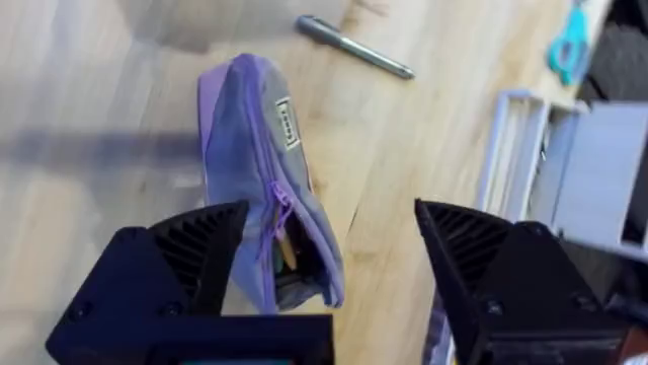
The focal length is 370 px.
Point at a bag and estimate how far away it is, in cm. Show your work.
Location: (287, 268)
Edges: (222, 65), (298, 305)
Size in pixels = sqrt((298 - 222)^2 + (305 - 65)^2) = 252 px
Real size ≈ 21.8 cm
Distance = focal length * real size / size in pixels = 370 * 21.8 / 252 = 32.0 cm
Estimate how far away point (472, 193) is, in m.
0.493
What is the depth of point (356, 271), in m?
0.423
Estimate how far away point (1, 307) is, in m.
0.276
